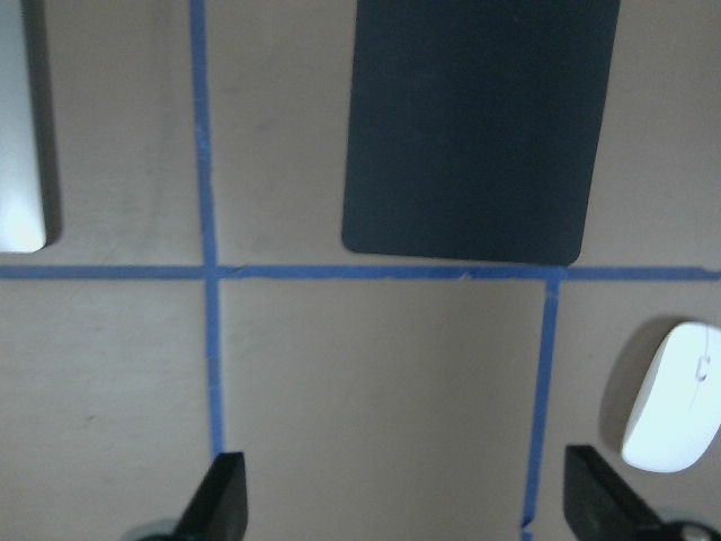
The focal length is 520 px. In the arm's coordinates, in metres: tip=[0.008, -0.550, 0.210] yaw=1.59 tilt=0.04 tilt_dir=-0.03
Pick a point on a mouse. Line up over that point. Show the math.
Mouse: pixel (674, 419)
Where the gripper would land: (381, 305)
Offset right in the image ≈ 0.210 m
Offset up in the image ≈ -0.087 m
Image right, in the arm's axes = (cos(yaw), sin(yaw)) = (cos(1.59), sin(1.59)) = (-0.019, 1.000)
Image up, in the arm's axes = (-sin(yaw), cos(yaw)) = (-1.000, -0.019)
Move = offset right * image right + offset up * image up = 0.210 * (-0.019, 1.000) + (-0.087) * (-1.000, -0.019) = (0.083, 0.212) m
Target = tip + move = (0.008, -0.550) + (0.083, 0.212) = (0.091, -0.338) m
Distance to move = sqrt(0.083^2 + 0.212^2) = 0.228 m
Lined up to begin with (within 0.02 m)? 0.228 >= 0.02, so no
